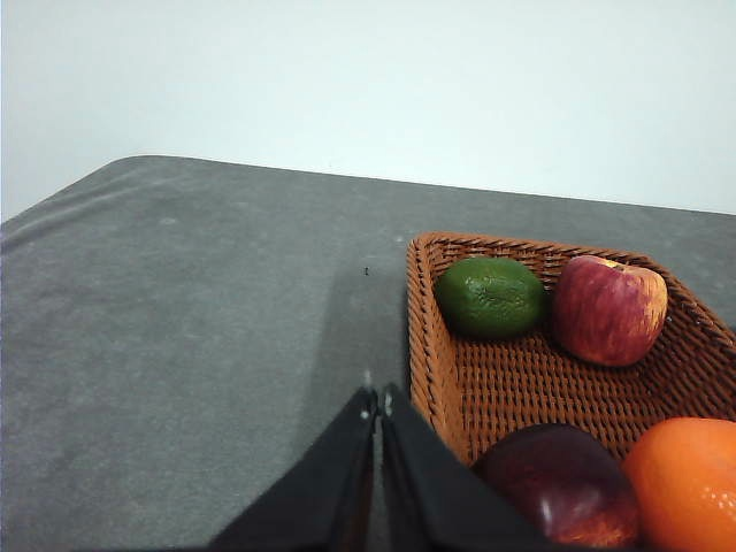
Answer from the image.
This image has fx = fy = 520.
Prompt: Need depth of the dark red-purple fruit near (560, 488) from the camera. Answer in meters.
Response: approx. 0.194 meters

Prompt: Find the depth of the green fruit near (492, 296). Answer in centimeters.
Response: approx. 35.2 centimeters

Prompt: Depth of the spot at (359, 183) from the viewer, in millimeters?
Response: approx. 714 millimeters

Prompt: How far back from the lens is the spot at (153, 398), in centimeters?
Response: approx. 30.7 centimeters

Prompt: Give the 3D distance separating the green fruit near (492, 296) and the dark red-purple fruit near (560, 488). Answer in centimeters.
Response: approx. 17.1 centimeters

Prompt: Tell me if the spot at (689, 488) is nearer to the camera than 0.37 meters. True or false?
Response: true

